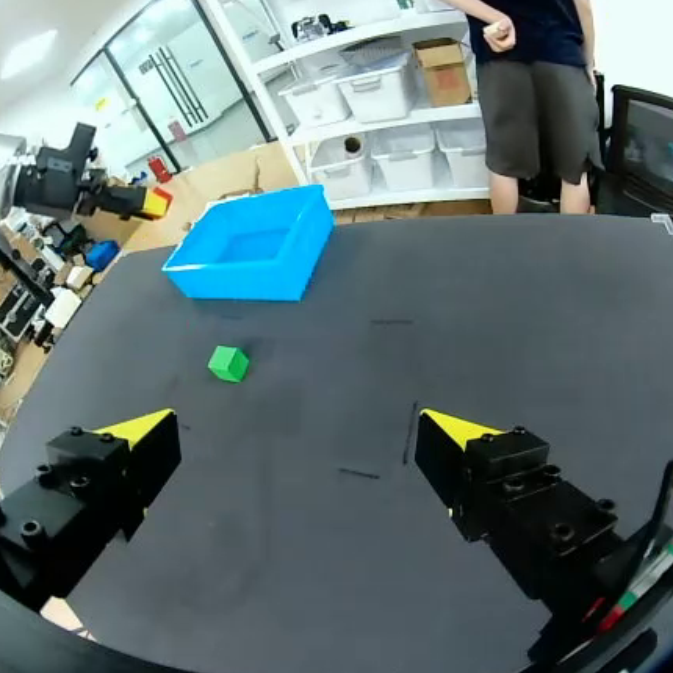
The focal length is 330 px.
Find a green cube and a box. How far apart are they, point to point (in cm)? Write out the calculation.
Green cube: at (227, 362), depth ≈ 35.5 cm
Box: at (251, 266), depth ≈ 38.8 cm
Offset in the image plane ≈ 11.0 cm
Depth offset = 38.8 - 35.5 = 3.3 cm
Distance = √(offset in the image plane² + depth offset²) = √(11.0² + 3.3²) = 11.5 cm
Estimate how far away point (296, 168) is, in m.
1.582
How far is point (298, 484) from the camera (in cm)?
26.1
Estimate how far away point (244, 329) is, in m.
0.422
